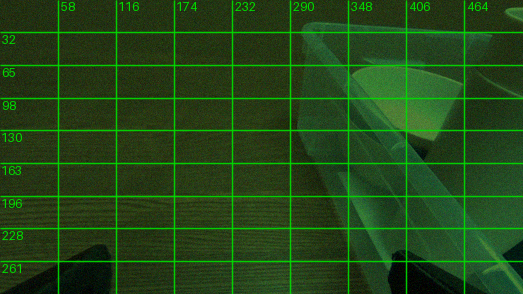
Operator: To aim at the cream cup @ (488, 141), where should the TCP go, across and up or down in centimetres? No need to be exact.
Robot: Right 14 cm, then up 1 cm
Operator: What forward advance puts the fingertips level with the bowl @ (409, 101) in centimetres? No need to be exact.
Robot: Approximately 30 cm
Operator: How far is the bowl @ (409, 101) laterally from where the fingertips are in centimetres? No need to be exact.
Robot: Right 20 cm
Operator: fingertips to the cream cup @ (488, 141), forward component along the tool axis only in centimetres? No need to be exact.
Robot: Approximately 8 cm
